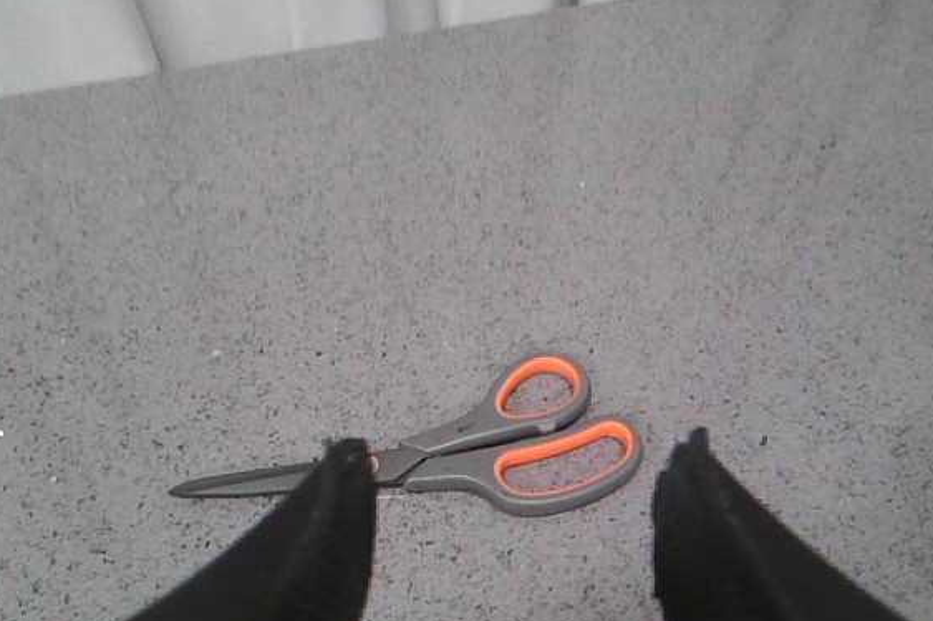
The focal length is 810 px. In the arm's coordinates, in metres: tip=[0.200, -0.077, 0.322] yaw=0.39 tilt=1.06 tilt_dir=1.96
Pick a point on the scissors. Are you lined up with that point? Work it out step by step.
Scissors: pixel (471, 452)
Where the gripper would land if lowered vertically: below the picture
Gap right in the picture ≈ -0.013 m
Gap up in the picture ≈ 0.119 m
Picture right, in the arm's axes = (cos(yaw), sin(yaw)) = (cos(0.39), sin(0.39)) = (0.925, 0.380)
Picture up, in the arm's axes = (-sin(yaw), cos(yaw)) = (-0.380, 0.925)
Move = gap right × picture right + gap up × picture up = -0.013 × (0.925, 0.380) + 0.119 × (-0.380, 0.925) = (-0.057, 0.105) m
Target = tip + move = (0.200, -0.077) + (-0.057, 0.105) = (0.143, 0.028) m
Distance to move = √((-0.057)² + 0.105²) = 0.119 m
Lined up (within 0.02 m)? 0.119 ≥ 0.02, so no
